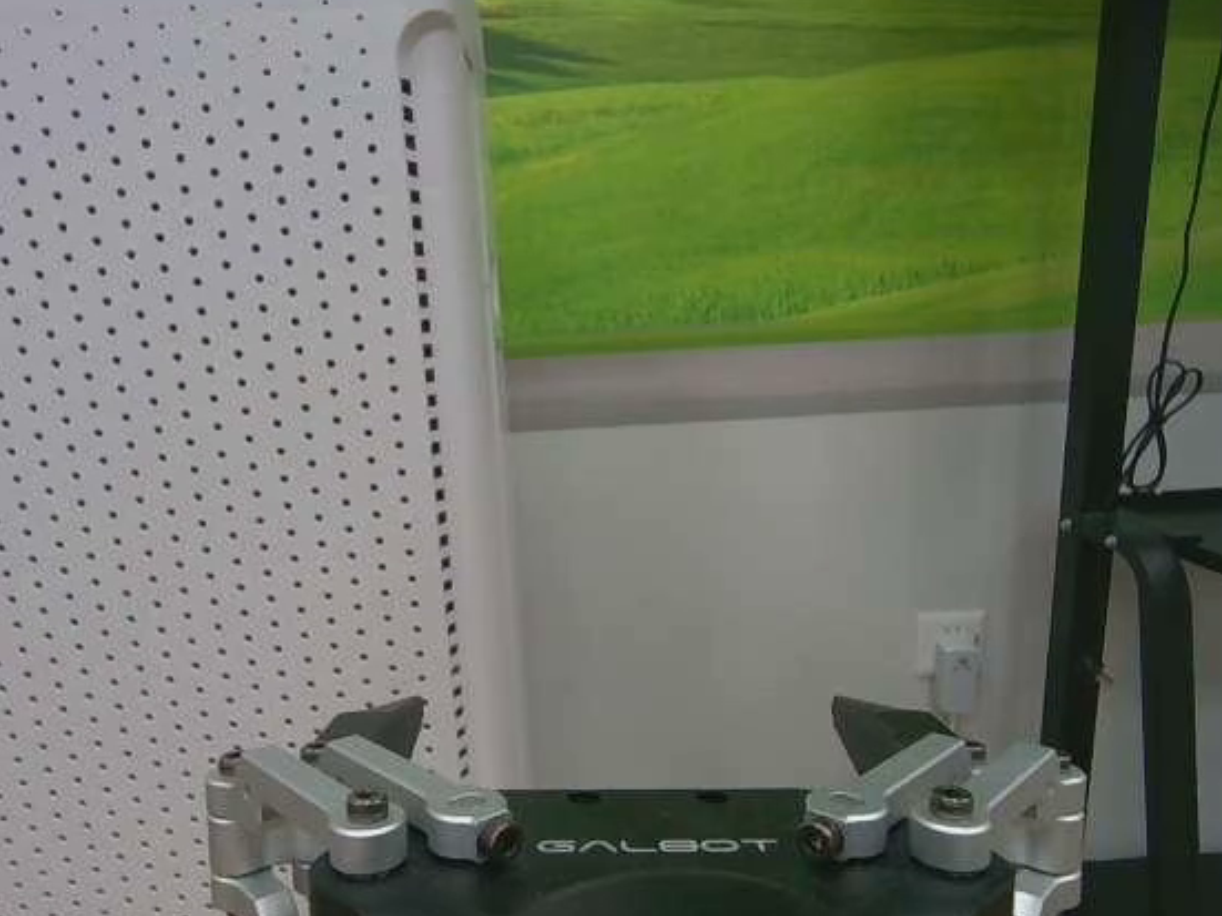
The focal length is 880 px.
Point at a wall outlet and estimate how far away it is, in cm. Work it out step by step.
Location: (939, 628)
Edge pixels: (917, 644), (983, 644)
Size in the image = 983 - 917 = 66 px
True size ≈ 8.1 cm
Distance = focal length * true size / size in the image = 880 * 8.1 / 66 = 108.0 cm
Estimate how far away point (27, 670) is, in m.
0.526
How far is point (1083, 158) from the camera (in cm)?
95.7
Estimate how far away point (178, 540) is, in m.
0.510
